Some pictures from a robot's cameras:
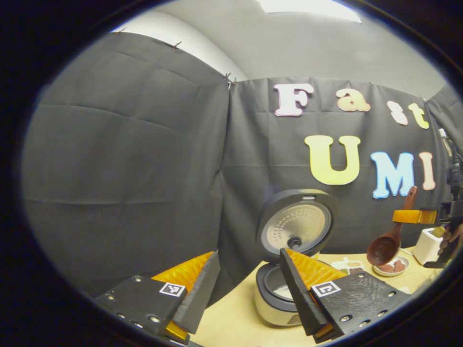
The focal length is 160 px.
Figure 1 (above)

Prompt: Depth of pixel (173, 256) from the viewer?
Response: 62.3 centimeters

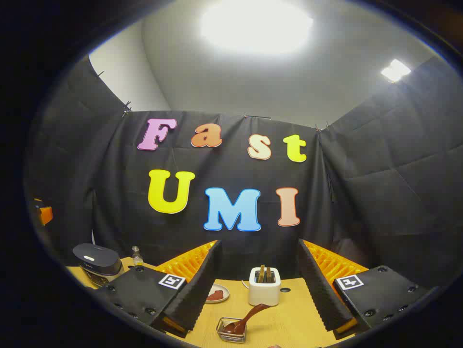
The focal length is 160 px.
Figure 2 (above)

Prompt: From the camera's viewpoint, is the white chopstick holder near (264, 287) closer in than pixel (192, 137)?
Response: yes

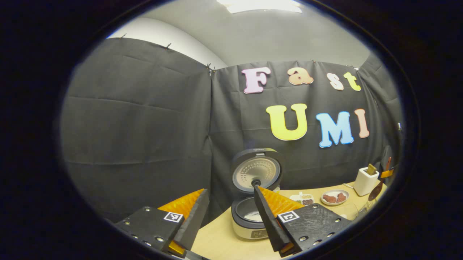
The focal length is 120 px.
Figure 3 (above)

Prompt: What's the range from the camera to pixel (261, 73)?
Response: 101.3 centimeters

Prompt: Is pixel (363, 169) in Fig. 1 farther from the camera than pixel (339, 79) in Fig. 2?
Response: no

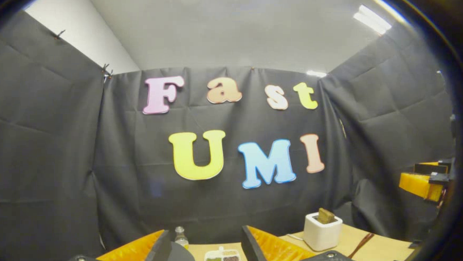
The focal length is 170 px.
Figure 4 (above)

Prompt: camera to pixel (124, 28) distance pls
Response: 175.2 centimeters

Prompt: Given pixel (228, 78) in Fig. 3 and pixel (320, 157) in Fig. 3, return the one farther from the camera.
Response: pixel (228, 78) in Fig. 3

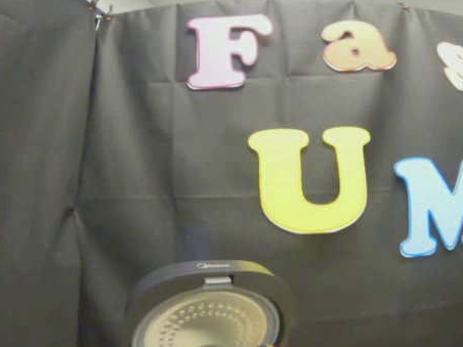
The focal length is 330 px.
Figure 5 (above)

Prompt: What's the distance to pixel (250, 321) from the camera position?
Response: 39.9 centimeters

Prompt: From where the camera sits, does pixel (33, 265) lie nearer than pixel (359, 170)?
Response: yes

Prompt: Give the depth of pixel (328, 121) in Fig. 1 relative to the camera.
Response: 79.3 centimeters

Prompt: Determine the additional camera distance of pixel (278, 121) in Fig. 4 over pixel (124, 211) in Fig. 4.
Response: 44.1 centimeters

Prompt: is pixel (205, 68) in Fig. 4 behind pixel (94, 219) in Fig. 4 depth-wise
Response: yes

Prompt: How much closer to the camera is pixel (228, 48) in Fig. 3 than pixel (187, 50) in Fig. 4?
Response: 49.5 centimeters

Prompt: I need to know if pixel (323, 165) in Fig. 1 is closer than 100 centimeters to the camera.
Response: yes

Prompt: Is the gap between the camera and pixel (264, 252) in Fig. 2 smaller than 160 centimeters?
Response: yes

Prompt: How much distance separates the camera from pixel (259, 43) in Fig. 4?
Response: 250.2 centimeters

